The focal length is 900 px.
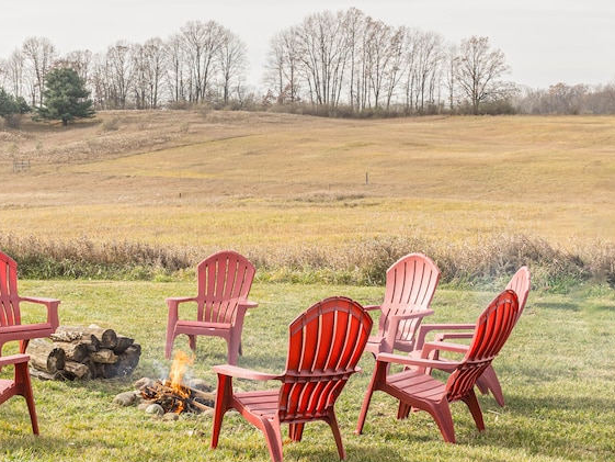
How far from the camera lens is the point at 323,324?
209 inches

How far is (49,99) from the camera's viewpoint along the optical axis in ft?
221

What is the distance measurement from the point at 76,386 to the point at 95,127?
6080 cm

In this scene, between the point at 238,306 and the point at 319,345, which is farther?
the point at 238,306

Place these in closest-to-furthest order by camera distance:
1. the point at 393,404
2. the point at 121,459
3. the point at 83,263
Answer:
the point at 121,459, the point at 393,404, the point at 83,263

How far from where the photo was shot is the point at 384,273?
14.3 metres

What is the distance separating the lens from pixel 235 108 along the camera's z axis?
250ft

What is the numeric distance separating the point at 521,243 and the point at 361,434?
8798 millimetres

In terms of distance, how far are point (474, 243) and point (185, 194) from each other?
2258cm

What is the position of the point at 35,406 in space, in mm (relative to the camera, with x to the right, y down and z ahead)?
(-1924, 1245, 6160)

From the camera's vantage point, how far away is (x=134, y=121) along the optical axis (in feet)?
220

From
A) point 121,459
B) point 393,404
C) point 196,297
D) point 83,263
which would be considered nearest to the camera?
point 121,459

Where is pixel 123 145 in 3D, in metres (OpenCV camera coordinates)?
(-11.77, -5.49, 56.85)

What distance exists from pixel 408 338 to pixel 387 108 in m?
69.6

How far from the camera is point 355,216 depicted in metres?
28.1

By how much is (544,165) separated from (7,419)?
140 ft

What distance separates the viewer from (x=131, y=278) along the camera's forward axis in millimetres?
14116

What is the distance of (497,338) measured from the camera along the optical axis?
6189mm

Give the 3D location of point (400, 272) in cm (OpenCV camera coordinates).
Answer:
(81, 37, 811)

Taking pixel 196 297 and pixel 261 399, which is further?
pixel 196 297

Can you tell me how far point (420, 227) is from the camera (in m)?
23.6

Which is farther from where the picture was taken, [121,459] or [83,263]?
[83,263]

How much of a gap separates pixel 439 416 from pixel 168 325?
3334 mm
